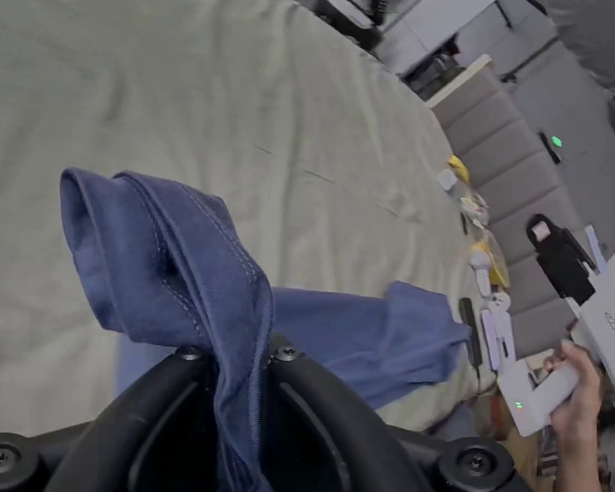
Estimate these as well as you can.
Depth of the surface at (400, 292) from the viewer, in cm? Approx. 43.5cm.
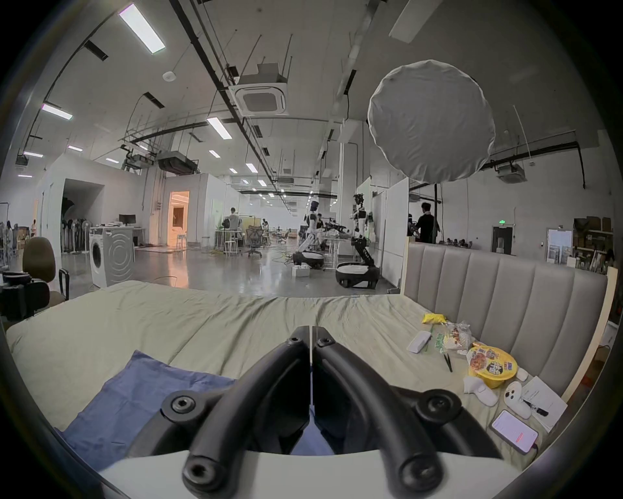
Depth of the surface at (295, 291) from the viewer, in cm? Approx. 272.1cm.
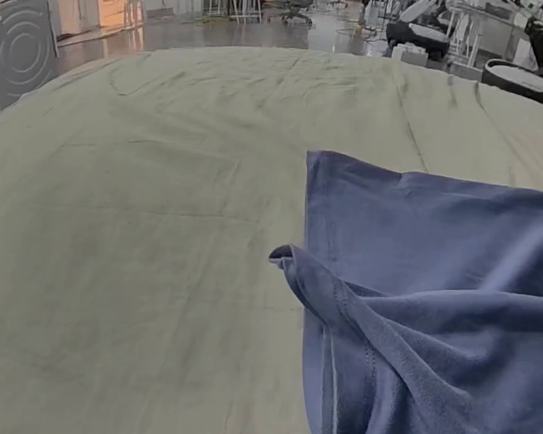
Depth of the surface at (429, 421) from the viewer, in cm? Approx. 12.6cm.
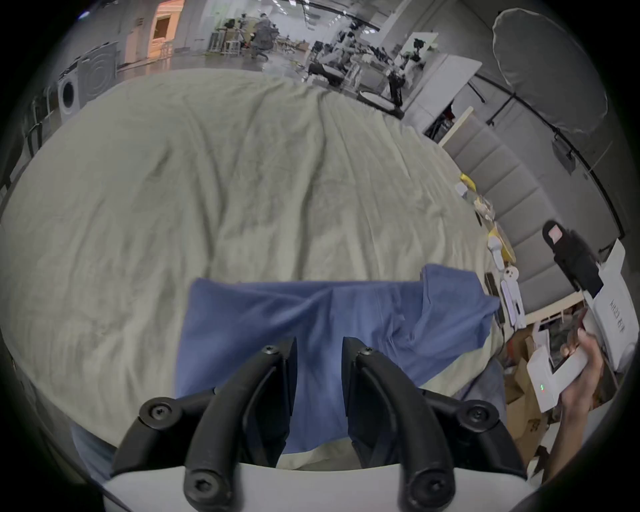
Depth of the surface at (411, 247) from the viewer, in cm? Approx. 30.3cm.
